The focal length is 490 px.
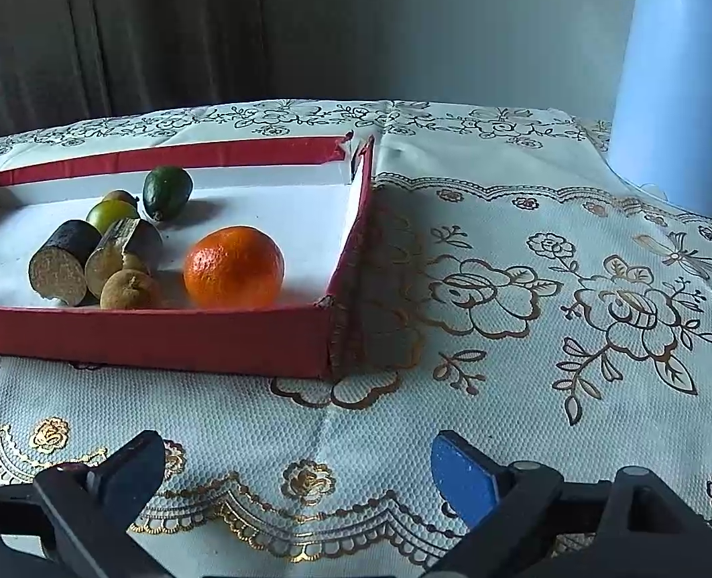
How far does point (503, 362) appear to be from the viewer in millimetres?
200

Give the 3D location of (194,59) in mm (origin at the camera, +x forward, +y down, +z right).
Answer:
(1065, -554, -370)

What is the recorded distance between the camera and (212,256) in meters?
0.20

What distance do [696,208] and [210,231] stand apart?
0.36 m

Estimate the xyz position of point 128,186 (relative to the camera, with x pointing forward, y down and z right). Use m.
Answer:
(0.337, -0.078, -0.165)

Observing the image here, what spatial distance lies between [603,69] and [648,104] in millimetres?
588

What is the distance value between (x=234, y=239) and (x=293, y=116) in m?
0.34

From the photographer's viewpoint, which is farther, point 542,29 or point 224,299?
point 542,29

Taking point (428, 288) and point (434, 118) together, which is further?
point (434, 118)

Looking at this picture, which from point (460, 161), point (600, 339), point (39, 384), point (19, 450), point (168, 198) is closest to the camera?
point (19, 450)

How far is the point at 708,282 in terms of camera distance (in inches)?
9.74

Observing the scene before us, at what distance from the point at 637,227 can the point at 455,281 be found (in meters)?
0.16

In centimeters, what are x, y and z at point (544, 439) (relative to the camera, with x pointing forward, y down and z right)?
(16.6, 5.3, 6.9)

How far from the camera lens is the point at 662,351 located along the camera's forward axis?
0.20 metres

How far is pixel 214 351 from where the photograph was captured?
0.18 m

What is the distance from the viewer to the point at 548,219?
0.31 meters

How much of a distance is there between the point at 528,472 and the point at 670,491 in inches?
1.18

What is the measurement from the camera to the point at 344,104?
525 millimetres

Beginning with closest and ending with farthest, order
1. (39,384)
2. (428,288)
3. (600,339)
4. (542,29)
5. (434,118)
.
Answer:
(39,384)
(600,339)
(428,288)
(434,118)
(542,29)

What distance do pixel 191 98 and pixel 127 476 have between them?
1.18 m

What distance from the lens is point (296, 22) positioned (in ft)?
3.66

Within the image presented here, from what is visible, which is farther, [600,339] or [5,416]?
[600,339]

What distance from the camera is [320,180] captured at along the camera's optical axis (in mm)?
333
